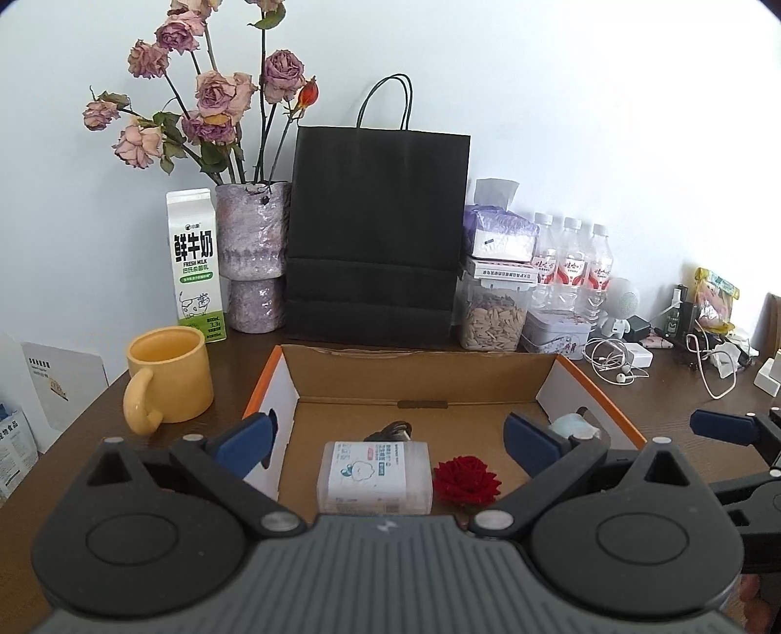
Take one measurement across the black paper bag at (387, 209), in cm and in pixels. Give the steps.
Physical size ≈ 24.9 cm
Endpoints: (290, 201), (462, 216)
Apparent size = √((462 - 290)² + (216 - 201)²) = 173 px
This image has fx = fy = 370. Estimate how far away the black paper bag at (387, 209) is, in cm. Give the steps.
Depth = focal length · physical size / apparent size = 370 · 24.9 / 173 = 53.3 cm
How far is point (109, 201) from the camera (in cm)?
57.8
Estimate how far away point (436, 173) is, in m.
0.479
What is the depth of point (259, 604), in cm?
3.7
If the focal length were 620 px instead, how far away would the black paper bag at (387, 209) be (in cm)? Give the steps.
Depth = focal length · physical size / apparent size = 620 · 24.9 / 173 = 89.2 cm
